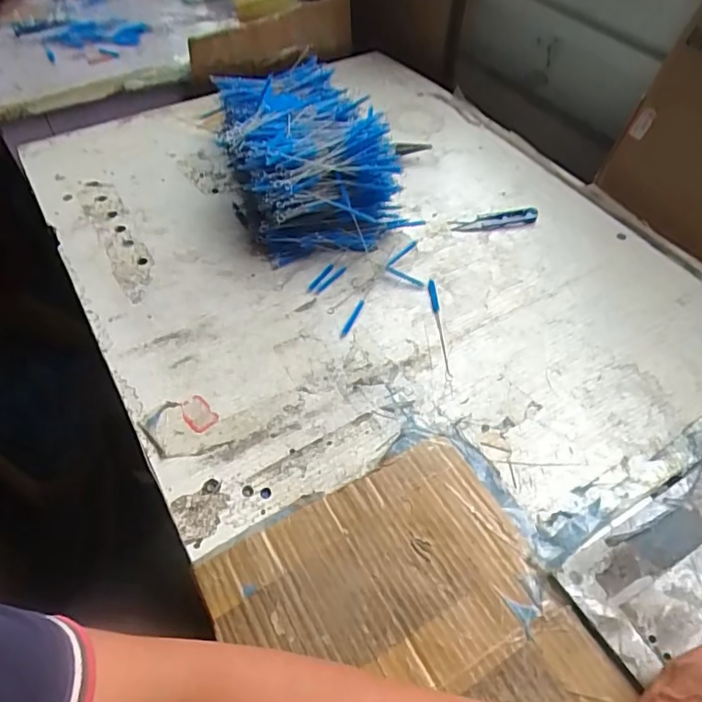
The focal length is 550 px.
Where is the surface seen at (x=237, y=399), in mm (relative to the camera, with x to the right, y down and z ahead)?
(-101, 43, 495)

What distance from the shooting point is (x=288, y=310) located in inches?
22.18

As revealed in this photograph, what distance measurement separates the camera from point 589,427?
0.479 meters

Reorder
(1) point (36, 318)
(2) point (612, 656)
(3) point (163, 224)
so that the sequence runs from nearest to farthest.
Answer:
(2) point (612, 656)
(3) point (163, 224)
(1) point (36, 318)

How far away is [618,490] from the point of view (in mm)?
442

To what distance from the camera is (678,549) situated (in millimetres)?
400

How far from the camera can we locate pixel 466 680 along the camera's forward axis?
0.355 meters

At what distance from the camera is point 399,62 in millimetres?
981

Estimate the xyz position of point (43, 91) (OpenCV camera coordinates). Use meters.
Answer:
(-0.441, -0.373, 0.796)

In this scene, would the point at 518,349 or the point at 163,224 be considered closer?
the point at 518,349

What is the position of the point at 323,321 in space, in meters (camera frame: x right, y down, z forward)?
(-0.027, -0.030, 0.555)

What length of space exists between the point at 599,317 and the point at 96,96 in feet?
2.569

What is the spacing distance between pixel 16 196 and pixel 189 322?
810mm

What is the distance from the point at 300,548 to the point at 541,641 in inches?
6.91

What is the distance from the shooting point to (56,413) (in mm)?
1084

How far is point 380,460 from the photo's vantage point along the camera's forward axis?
1.484ft

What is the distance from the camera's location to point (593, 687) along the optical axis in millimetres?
351

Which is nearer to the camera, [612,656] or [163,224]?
[612,656]

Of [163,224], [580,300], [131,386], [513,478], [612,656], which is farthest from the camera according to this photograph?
[163,224]

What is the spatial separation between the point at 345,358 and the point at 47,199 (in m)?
0.445

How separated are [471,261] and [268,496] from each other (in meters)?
0.342

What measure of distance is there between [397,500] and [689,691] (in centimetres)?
20.8

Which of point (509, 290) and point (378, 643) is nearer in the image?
point (378, 643)
